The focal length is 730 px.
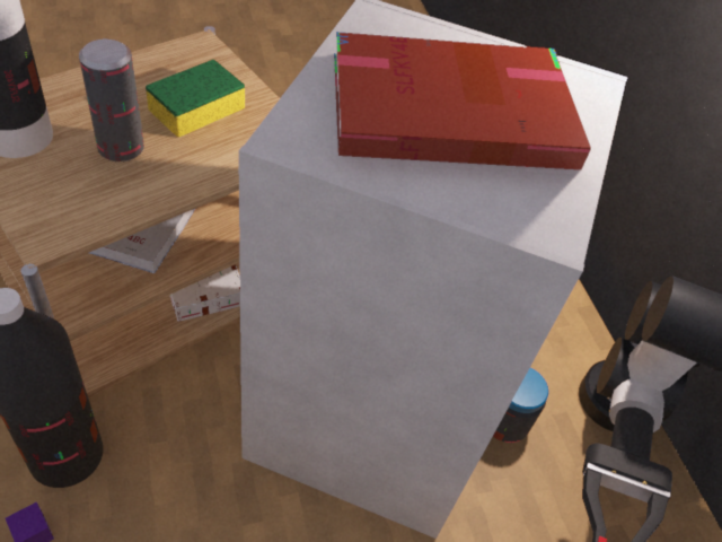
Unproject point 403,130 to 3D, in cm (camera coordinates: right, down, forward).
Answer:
(3.1, -10.4, 54.4)

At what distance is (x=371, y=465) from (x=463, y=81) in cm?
43.9

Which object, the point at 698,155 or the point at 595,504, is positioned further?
the point at 698,155

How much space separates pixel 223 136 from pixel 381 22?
304 mm

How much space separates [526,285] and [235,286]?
1.958 feet

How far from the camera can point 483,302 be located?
1.842 ft

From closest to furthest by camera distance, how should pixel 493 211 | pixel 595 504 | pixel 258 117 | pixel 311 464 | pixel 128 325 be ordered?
pixel 493 211 → pixel 595 504 → pixel 311 464 → pixel 258 117 → pixel 128 325

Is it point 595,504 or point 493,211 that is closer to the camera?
point 493,211

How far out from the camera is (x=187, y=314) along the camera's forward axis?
1.031 meters

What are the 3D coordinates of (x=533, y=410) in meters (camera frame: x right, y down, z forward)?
(0.217, 0.176, 0.923)

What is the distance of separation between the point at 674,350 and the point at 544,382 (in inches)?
7.37

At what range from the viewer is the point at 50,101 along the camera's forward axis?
2.982ft

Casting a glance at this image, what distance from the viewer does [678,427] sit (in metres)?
1.093

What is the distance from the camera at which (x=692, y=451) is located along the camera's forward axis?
107.0 centimetres

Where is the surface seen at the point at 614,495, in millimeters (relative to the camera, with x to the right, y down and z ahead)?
(331, 293, 957)

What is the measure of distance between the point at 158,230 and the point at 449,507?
492 mm

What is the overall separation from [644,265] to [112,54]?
0.811 m

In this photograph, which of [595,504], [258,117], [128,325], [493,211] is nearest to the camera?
[493,211]

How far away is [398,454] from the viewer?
77.7 cm

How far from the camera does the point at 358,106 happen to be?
0.556 meters

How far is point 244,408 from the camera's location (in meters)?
0.829

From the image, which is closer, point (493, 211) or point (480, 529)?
point (493, 211)

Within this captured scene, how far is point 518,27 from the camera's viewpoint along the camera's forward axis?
55.11 inches
